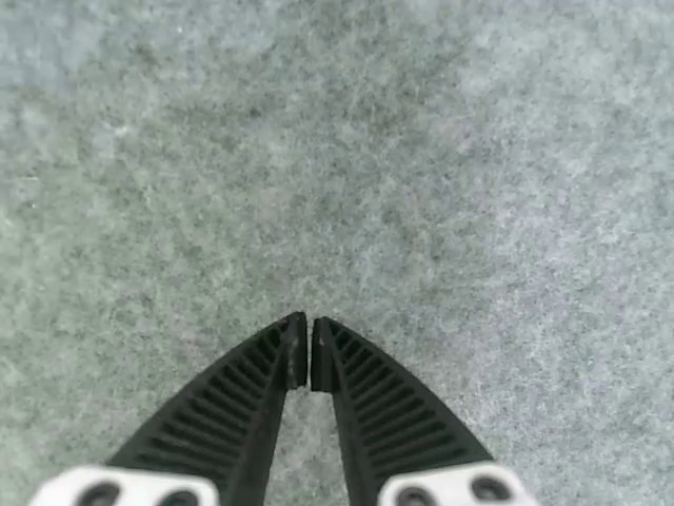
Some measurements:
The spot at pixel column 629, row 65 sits 134 mm from the camera.
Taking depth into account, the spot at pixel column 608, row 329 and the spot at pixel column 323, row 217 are 91 mm apart.
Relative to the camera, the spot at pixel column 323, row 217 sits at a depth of 130 mm.
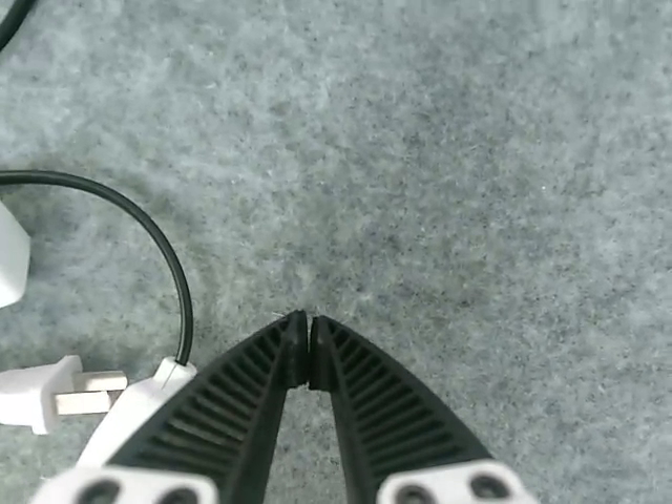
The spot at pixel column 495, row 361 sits 157 mm from the camera.
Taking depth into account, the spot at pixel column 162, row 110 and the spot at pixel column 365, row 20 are 73 mm apart.
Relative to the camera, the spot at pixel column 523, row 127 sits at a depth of 161 mm.
